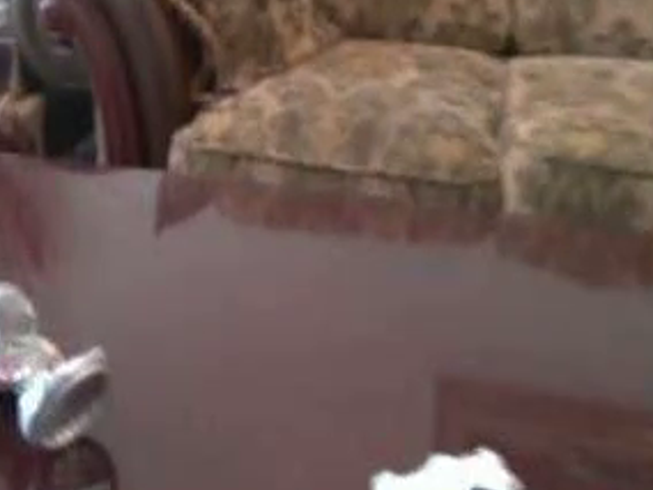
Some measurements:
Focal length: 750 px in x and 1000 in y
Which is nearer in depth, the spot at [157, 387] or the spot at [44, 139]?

the spot at [157, 387]

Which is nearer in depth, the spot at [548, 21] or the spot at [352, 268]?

the spot at [352, 268]

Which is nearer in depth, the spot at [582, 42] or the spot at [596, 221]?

the spot at [596, 221]

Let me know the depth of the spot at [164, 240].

70.0 cm

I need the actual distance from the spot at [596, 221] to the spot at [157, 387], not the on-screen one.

80.0 cm

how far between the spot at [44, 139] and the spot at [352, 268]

92.1 cm

